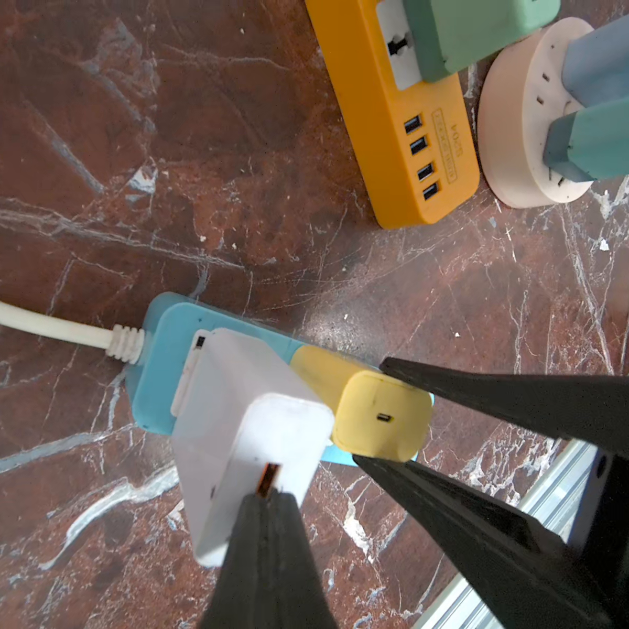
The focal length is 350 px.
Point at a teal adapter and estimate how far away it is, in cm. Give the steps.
Pixel: (608, 140)
Endpoints: (605, 102), (624, 175)
Size in pixels = √((624 - 605)² + (175 - 102)²) = 75 px
Physical size ≈ 4.0 cm
Distance from the camera = focal length · physical size / size in pixels = 350 · 4.0 / 75 = 18.7 cm
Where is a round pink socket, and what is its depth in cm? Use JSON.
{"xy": [519, 142], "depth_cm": 20.7}
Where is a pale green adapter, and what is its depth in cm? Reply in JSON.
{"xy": [472, 32], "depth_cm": 13.9}
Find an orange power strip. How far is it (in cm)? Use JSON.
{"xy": [401, 124], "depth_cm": 16.4}
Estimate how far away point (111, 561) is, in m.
0.165
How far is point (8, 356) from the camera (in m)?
0.137
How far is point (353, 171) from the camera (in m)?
0.193
